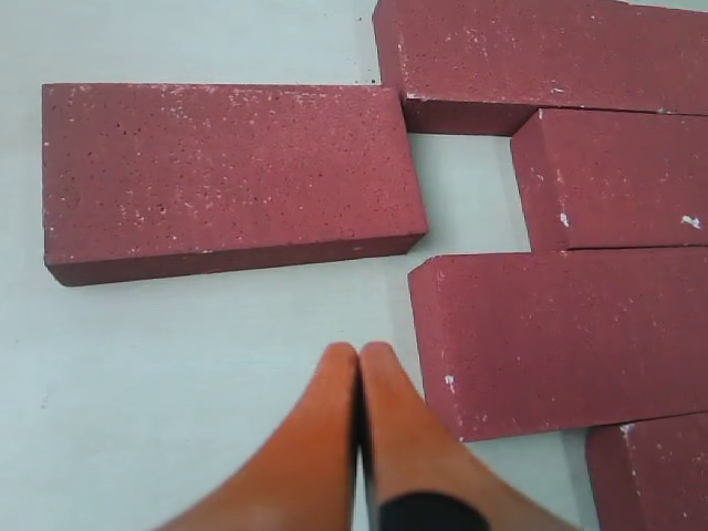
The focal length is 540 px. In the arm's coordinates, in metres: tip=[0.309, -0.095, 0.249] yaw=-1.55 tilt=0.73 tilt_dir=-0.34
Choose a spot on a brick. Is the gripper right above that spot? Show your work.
Brick: at (173, 179)
Spot straight below the gripper: (235, 407)
Offset right in the image ≈ -0.052 m
Offset up in the image ≈ 0.137 m
Image right, in the arm's axes = (cos(yaw), sin(yaw)) = (cos(-1.55), sin(-1.55)) = (0.021, -1.000)
Image up, in the arm's axes = (-sin(yaw), cos(yaw)) = (1.000, 0.021)
Move = offset right × image right + offset up × image up = -0.052 × (0.021, -1.000) + 0.137 × (1.000, 0.021) = (0.136, 0.055) m
Target = tip + move = (0.309, -0.095) + (0.136, 0.055) = (0.445, -0.040) m
Distance to move = √(0.136² + 0.055²) = 0.147 m
Lined up (within 0.02 m)? 0.147 ≥ 0.02, so no
